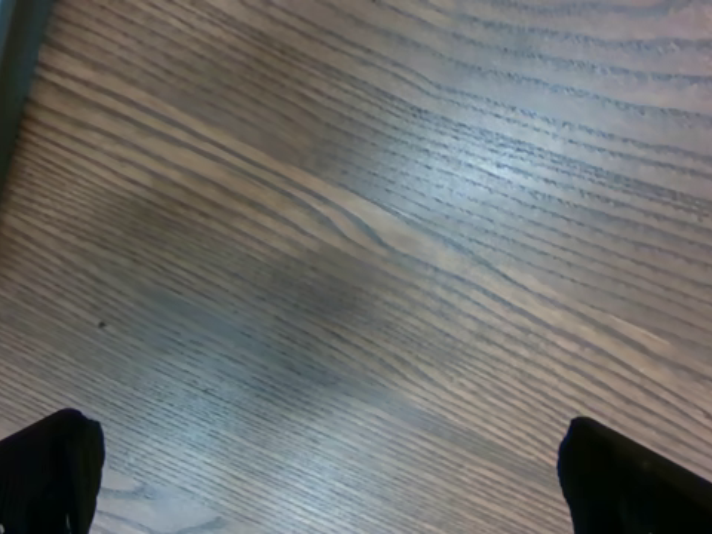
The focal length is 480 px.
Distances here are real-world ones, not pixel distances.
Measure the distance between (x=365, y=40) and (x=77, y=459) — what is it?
16.6 centimetres

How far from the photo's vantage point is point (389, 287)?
0.20 meters

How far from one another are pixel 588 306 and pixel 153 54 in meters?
0.20

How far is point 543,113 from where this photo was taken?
191 mm

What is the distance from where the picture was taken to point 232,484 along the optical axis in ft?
0.72

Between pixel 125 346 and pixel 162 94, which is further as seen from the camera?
pixel 125 346

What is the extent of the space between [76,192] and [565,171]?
199mm

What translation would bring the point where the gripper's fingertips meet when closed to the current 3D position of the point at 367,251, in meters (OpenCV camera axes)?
(0.011, -0.040, 0.105)

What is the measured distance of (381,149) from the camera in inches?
7.56

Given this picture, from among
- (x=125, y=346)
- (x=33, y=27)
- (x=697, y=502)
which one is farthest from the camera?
(x=125, y=346)

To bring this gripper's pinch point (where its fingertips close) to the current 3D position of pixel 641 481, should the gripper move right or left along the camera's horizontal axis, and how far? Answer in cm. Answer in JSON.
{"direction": "right", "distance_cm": 5.0}

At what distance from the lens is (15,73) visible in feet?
0.57

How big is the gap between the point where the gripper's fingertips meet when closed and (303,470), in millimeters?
139

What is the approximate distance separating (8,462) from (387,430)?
0.17 meters

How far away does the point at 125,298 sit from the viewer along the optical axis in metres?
0.20

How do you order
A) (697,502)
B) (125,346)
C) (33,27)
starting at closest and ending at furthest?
1. (697,502)
2. (33,27)
3. (125,346)

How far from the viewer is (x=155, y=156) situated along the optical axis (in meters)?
0.19

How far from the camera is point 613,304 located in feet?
0.68

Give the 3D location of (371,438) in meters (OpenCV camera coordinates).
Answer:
(0.007, 0.077, 0.217)

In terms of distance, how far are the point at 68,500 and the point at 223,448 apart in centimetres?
13.6

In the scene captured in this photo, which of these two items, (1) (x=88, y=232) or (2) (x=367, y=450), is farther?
(2) (x=367, y=450)

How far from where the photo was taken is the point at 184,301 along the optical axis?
0.20m

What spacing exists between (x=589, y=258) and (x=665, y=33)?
8.8 cm

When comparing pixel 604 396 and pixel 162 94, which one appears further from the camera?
pixel 604 396

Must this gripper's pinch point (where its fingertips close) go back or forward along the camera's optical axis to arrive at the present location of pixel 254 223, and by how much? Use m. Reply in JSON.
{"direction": "forward", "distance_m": 0.101}

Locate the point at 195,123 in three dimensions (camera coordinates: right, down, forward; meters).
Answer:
(-0.064, -0.057, 0.188)

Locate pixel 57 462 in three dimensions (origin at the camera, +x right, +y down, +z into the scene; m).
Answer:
(-0.052, 0.034, 0.080)
